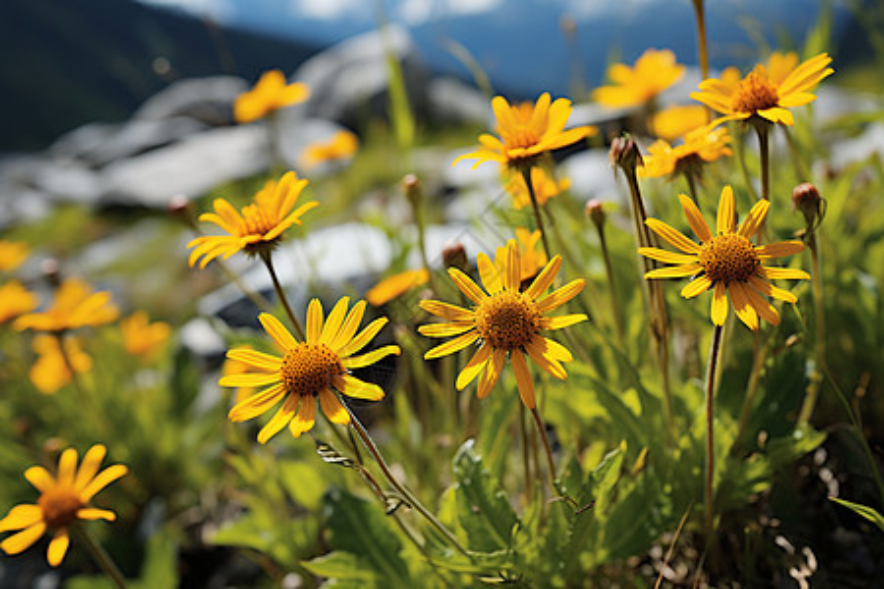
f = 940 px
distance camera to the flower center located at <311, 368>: 30.7 cm
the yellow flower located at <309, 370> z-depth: 30.6 cm
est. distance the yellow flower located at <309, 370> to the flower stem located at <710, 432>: 13.8 cm
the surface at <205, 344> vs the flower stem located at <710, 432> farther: the surface at <205, 344>
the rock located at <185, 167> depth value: 277.6 cm
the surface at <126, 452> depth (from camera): 69.1 cm
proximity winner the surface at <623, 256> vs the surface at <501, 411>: the surface at <501, 411>
